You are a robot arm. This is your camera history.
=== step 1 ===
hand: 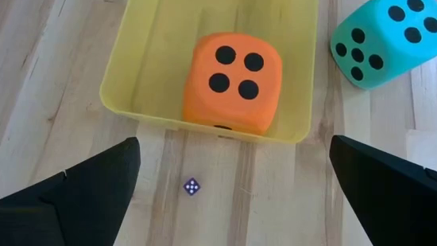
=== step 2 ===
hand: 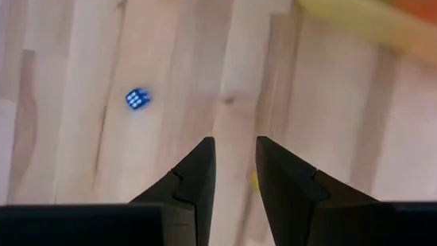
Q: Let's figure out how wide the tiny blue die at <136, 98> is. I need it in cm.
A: 2.0 cm
